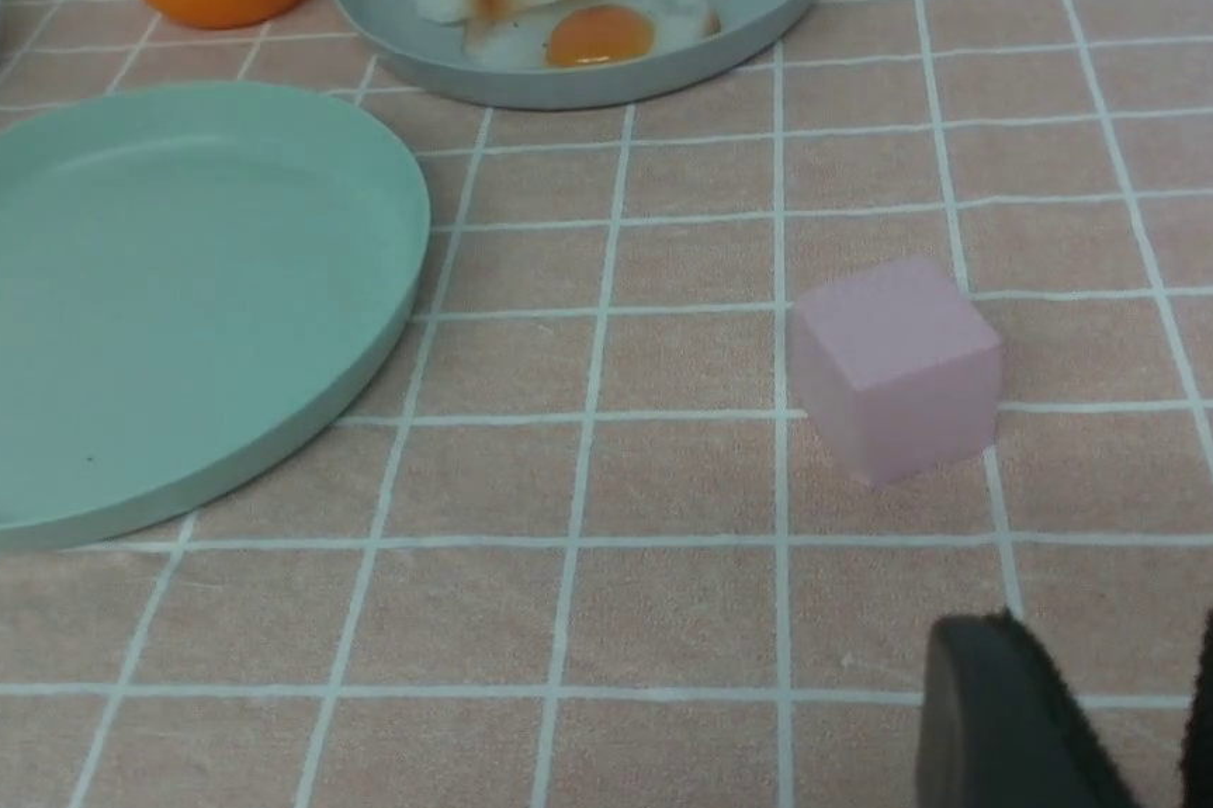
the pink cube at x=894, y=367 est. width:
2.0 inches
camera depth of the pink cube at x=894, y=367:
10.7 inches
